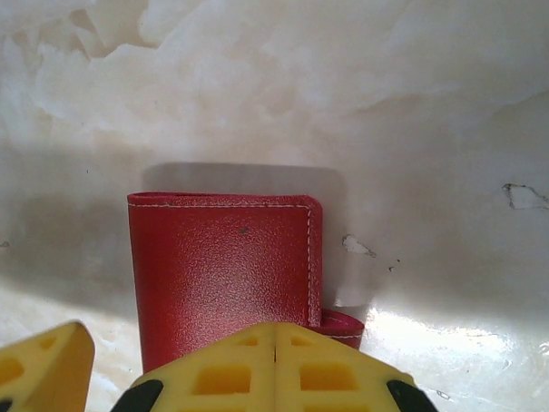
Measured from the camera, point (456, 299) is 0.114 metres away.
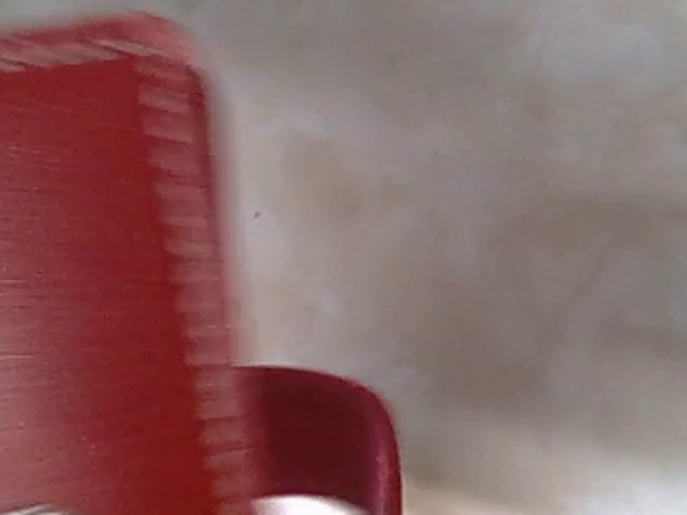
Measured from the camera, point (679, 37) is 0.134 metres away.
